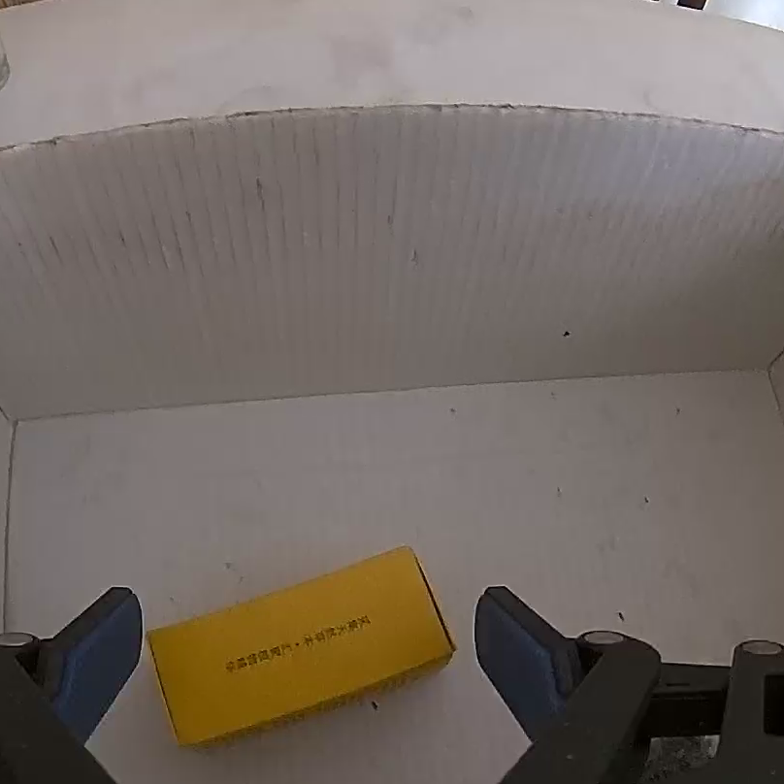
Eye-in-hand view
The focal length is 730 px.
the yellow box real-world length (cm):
6.9
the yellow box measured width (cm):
2.9
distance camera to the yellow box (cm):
16.6
